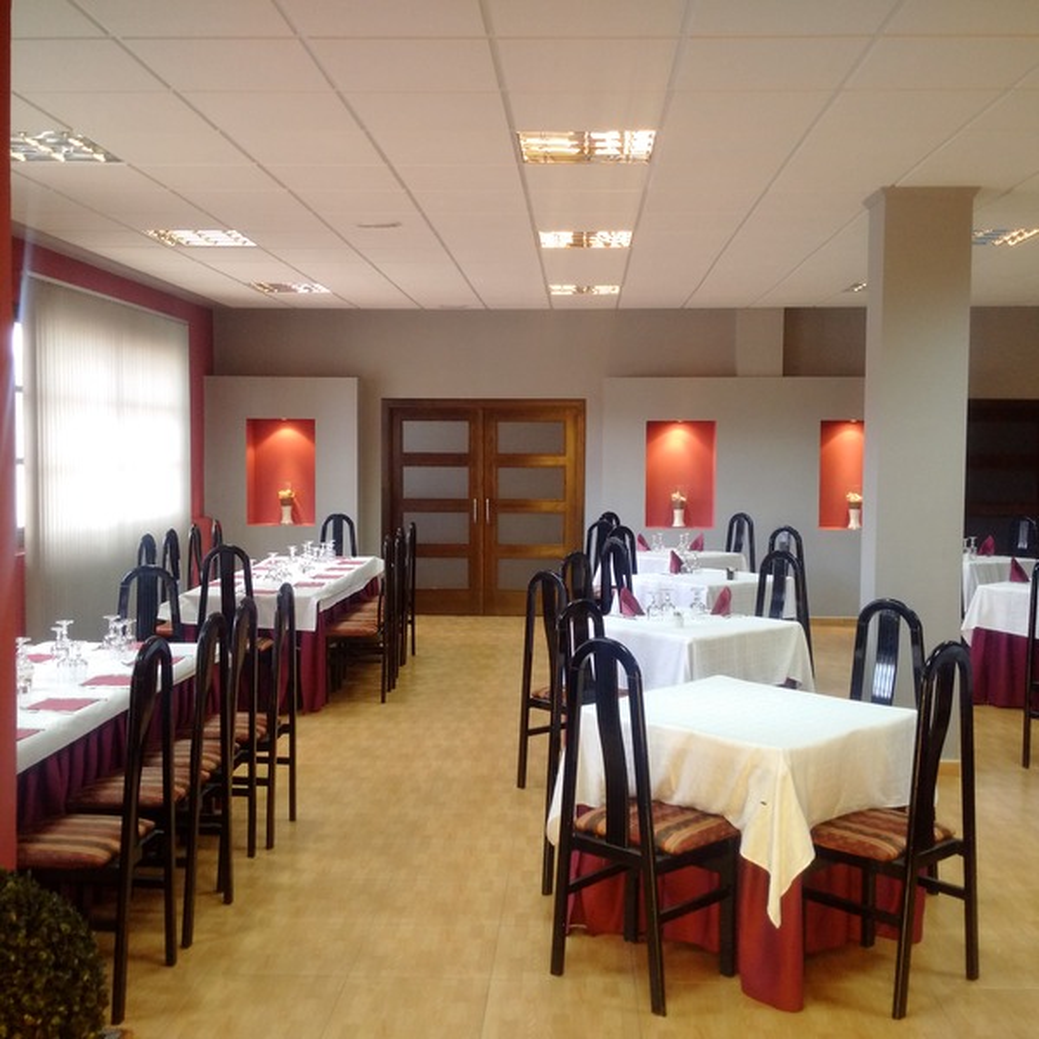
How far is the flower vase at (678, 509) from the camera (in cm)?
1122.7
